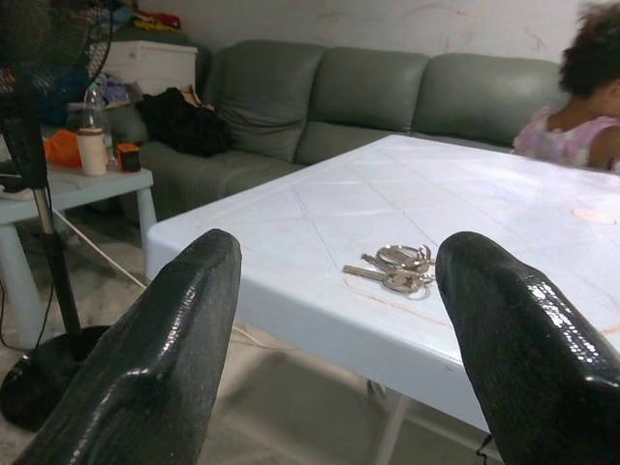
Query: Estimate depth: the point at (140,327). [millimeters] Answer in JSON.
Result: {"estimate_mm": 61}
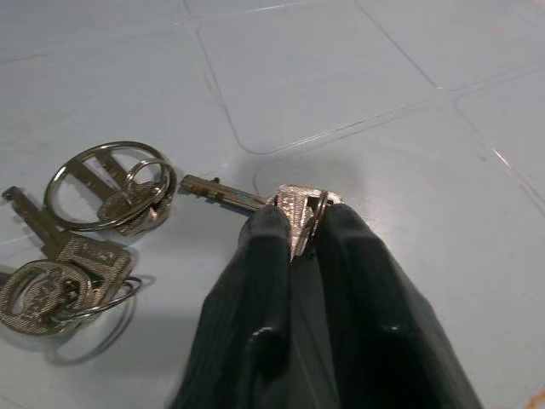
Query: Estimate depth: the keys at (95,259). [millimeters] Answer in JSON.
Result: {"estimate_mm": 100}
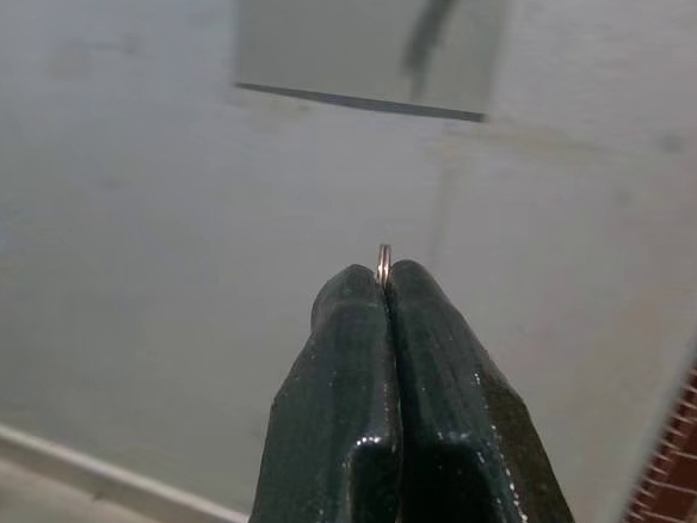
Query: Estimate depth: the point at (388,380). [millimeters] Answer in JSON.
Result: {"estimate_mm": 64}
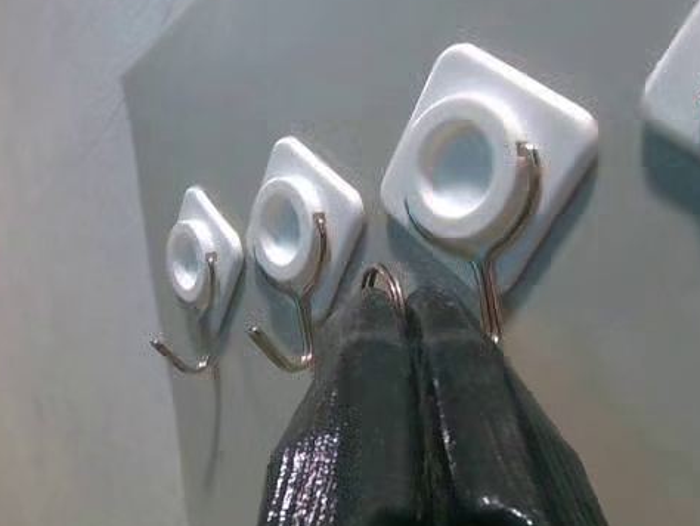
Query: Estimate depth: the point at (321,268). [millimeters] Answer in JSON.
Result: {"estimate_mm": 161}
